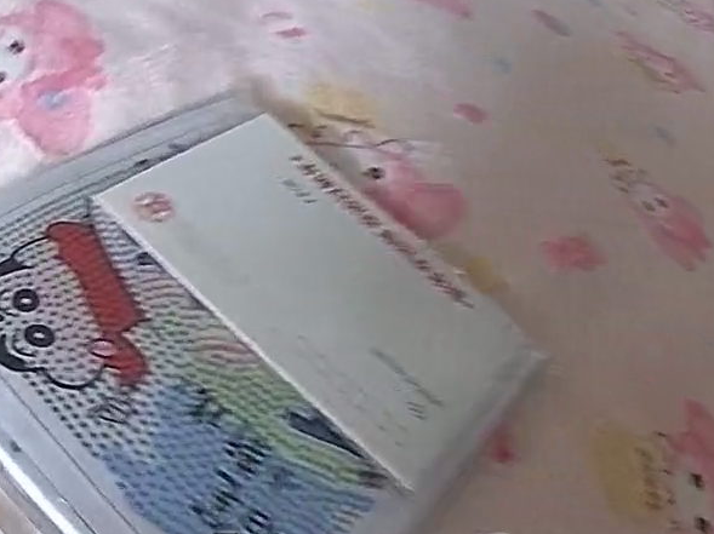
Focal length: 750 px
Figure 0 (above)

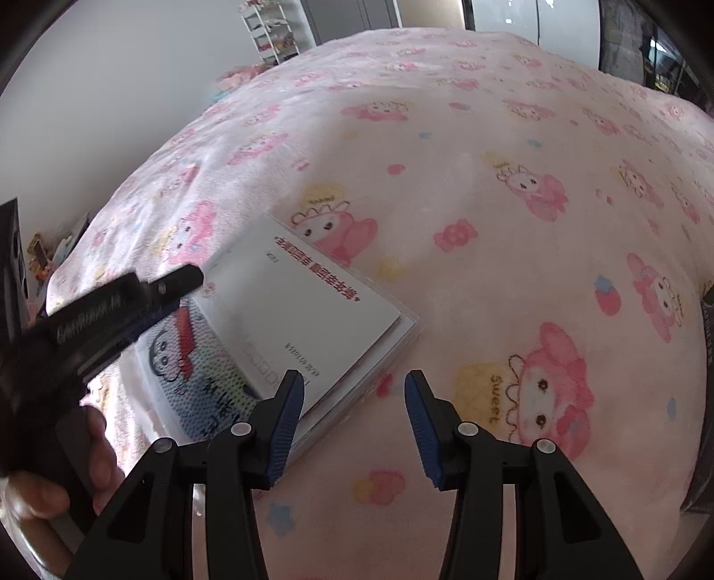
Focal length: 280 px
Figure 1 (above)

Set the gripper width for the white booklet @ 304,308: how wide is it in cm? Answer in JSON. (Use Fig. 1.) {"result_cm": 9.1}
